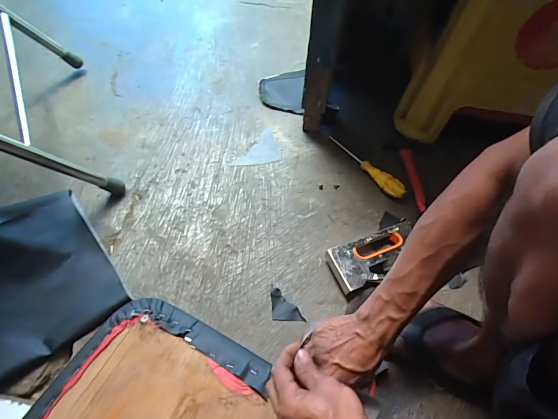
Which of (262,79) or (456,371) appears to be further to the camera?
(262,79)

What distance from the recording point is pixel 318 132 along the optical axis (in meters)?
0.79

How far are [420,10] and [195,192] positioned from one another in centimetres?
81.7

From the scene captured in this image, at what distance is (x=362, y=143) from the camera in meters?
0.77

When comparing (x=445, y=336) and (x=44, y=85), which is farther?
(x=44, y=85)

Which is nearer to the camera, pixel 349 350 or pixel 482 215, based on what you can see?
pixel 482 215

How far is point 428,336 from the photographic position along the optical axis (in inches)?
20.12

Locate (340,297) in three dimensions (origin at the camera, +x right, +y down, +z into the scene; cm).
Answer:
(10.3, 14.8, 60.1)

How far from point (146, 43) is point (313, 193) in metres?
0.59

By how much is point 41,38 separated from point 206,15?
421 millimetres

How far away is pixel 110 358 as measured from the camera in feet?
1.66

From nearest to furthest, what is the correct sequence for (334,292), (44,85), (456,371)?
(456,371) → (334,292) → (44,85)

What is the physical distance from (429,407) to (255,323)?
0.28 meters

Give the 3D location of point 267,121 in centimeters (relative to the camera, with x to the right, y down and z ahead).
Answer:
(-2.6, -19.9, 80.9)

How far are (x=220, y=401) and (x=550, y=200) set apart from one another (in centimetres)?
44.0

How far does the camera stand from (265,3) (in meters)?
1.05

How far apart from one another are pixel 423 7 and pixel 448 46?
0.40m

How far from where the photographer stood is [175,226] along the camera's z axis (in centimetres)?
65.2

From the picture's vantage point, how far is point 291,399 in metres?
0.36

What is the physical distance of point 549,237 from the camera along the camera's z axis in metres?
0.23

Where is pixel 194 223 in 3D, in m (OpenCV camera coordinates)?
(-0.156, 0.025, 0.658)

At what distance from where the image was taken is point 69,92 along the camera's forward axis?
80.4cm

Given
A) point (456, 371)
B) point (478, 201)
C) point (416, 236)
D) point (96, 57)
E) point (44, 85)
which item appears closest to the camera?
point (478, 201)
